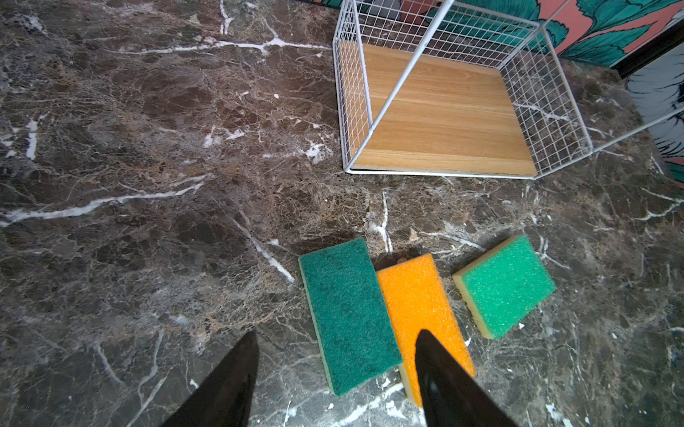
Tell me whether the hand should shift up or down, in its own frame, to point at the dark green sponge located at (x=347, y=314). down
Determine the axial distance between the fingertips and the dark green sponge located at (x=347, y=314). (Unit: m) 0.097
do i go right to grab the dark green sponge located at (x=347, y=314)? Yes.
